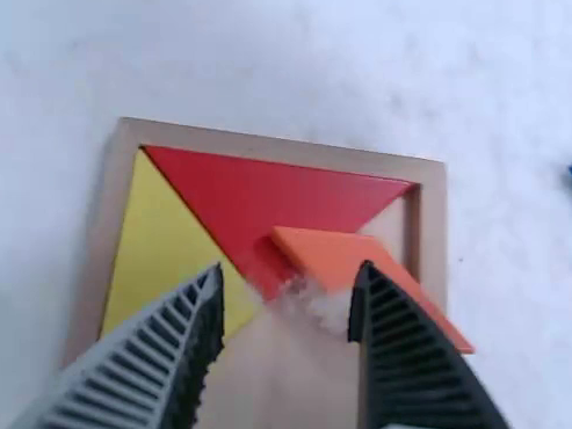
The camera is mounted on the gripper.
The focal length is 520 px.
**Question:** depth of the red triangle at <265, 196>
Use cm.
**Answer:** 18.3 cm

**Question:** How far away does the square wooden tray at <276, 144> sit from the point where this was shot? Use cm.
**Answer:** 19.1 cm

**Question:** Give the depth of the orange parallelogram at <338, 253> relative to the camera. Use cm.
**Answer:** 17.7 cm

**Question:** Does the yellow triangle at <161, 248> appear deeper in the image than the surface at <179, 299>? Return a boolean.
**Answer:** true

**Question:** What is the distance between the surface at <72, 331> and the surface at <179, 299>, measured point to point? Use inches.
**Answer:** 2.8 in

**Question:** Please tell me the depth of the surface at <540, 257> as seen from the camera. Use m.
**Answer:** 0.202 m

